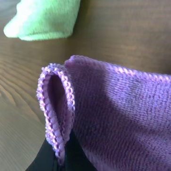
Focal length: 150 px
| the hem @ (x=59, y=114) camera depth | 3.1 inches |
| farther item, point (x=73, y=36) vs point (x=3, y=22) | point (x=3, y=22) |
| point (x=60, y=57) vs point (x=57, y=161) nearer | point (x=57, y=161) |
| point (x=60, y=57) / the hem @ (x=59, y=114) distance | 7.3 inches |
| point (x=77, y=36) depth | 9.8 inches |
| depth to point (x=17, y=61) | 12.4 inches |
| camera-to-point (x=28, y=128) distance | 9.2 inches |
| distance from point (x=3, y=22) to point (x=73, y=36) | 11.8 inches |
